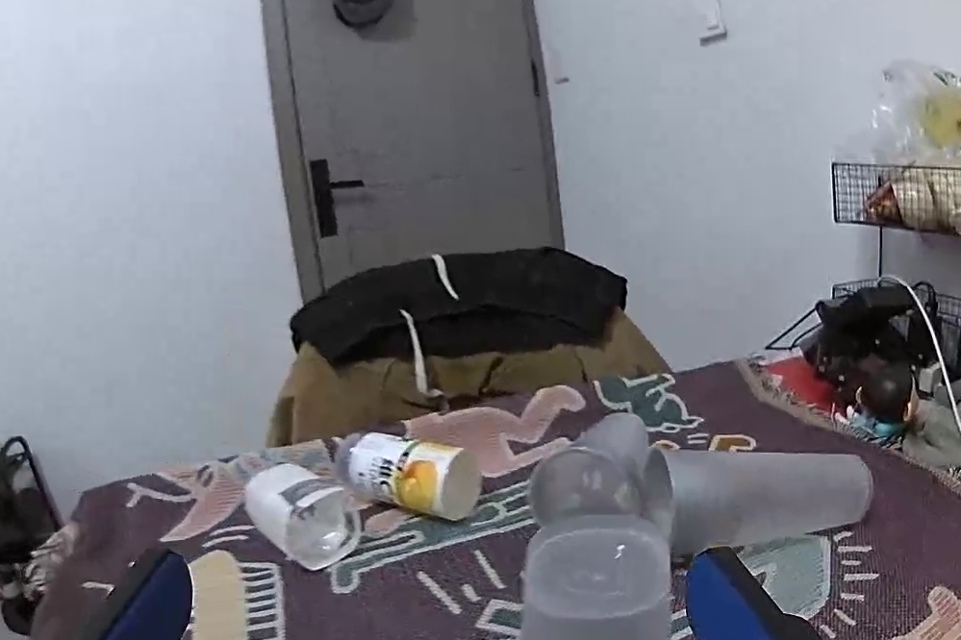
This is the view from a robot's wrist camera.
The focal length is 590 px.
Prompt: Does the cloth near (533,297) need a bigger clear spot on the shelf than the small bottle near (431,480) before the robot sets it down?
Response: yes

Prompt: Suppose the robot's fingers can barely span the cloth near (533,297). Would they span the small bottle near (431,480)?
Response: yes

